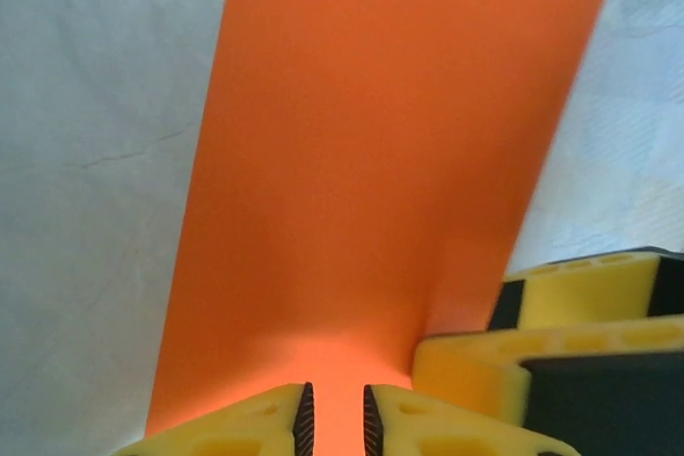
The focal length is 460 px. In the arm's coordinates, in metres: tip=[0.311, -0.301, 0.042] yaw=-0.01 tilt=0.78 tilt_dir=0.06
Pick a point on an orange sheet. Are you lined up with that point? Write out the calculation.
Orange sheet: at (388, 91)
Going straight down, the gripper lands at: (282, 365)
Gap right in the image ≈ 0.032 m
Gap up in the image ≈ 0.058 m
Image right, in the arm's axes = (cos(yaw), sin(yaw)) = (cos(-0.01), sin(-0.01)) = (1.000, -0.010)
Image up, in the arm's axes = (-sin(yaw), cos(yaw)) = (0.010, 1.000)
Move = gap right * image right + gap up * image up = 0.032 * (1.000, -0.010) + 0.058 * (0.010, 1.000) = (0.033, 0.058) m
New position = tip + move = (0.311, -0.301) + (0.033, 0.058) = (0.344, -0.243) m
Length of the move = sqrt(0.033^2 + 0.058^2) = 0.067 m
Lined up (within 0.02 m)? 0.067 >= 0.02, so no
